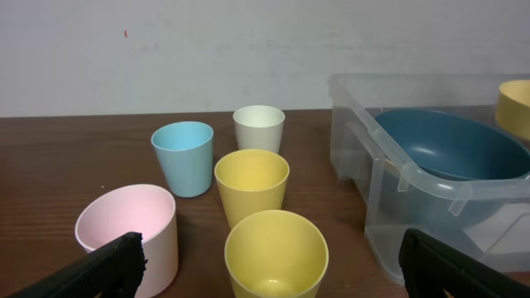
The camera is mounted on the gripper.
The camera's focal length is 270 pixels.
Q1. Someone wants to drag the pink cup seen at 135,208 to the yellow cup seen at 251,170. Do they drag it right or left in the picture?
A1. right

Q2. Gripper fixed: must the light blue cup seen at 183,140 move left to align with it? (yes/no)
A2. no

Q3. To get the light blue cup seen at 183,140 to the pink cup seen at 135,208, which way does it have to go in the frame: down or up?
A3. down

